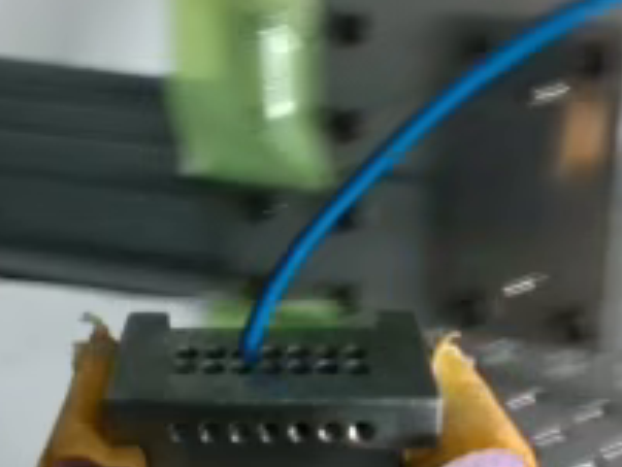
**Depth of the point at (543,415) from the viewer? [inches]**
12.0 in from the camera.

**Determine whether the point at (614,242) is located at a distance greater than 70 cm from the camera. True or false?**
False

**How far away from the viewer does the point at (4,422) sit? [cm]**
Its depth is about 37.4 cm.

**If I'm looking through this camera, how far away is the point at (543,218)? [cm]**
Roughly 28.3 cm from the viewpoint.

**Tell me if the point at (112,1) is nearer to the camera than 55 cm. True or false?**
True

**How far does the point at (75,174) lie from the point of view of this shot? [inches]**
It's 13.2 in away.

